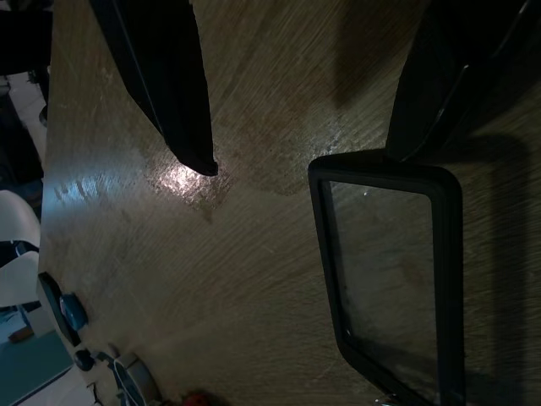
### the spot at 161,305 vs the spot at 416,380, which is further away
The spot at 161,305

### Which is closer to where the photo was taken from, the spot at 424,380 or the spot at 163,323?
The spot at 424,380

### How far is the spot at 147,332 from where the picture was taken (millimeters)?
Approximately 378 mm

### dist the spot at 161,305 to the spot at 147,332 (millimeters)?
Approximately 92 mm

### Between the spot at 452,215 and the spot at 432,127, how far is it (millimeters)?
Approximately 27 mm

